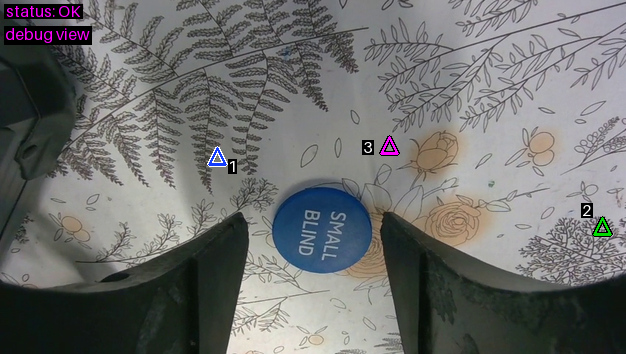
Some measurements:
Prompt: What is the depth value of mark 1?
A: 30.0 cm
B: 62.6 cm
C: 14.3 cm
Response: C

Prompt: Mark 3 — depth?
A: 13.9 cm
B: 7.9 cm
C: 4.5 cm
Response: A

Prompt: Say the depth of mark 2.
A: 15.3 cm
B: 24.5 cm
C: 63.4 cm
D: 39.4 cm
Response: A

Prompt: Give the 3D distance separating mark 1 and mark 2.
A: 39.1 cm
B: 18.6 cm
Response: B

